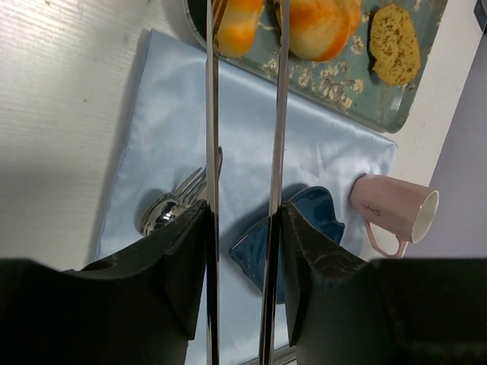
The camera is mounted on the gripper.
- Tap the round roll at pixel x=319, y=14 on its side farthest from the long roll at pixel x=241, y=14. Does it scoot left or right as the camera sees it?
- left
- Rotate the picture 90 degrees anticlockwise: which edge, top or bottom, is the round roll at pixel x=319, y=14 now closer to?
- top
